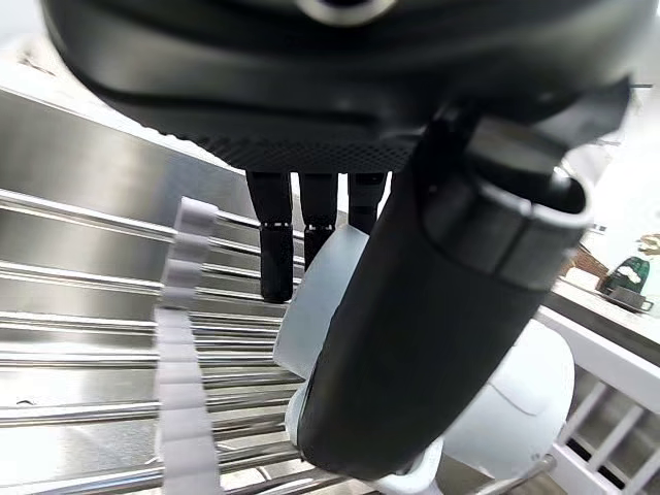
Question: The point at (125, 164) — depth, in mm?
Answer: Approx. 231 millimetres

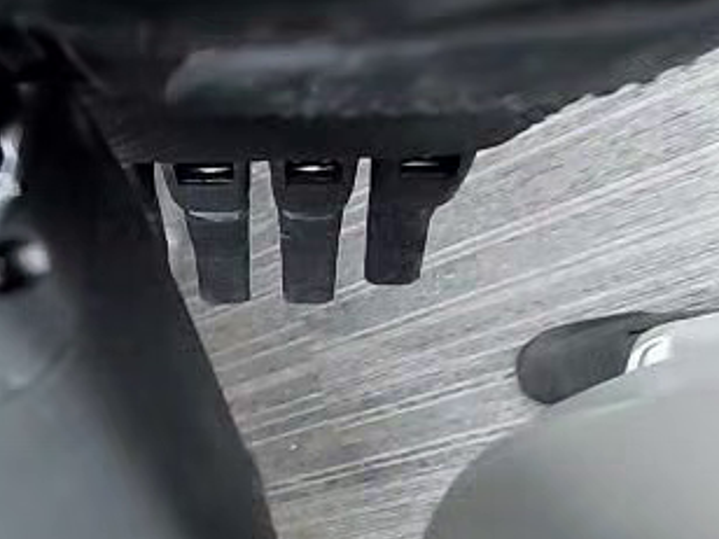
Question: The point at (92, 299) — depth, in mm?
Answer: Approx. 51 millimetres

